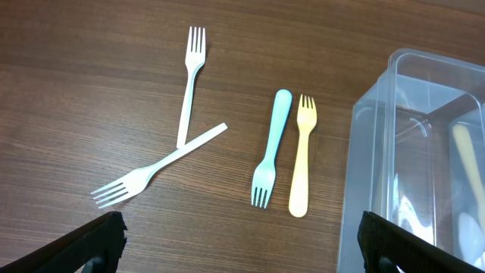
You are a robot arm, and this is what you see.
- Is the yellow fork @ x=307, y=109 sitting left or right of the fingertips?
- Right.
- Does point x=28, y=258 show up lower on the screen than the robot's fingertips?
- Yes.
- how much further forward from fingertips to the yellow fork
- Roughly 0.233 m.
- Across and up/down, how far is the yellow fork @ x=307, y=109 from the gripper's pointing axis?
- Right by 0.084 m / down by 0.037 m.
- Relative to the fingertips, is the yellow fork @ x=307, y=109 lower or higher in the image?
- Higher.
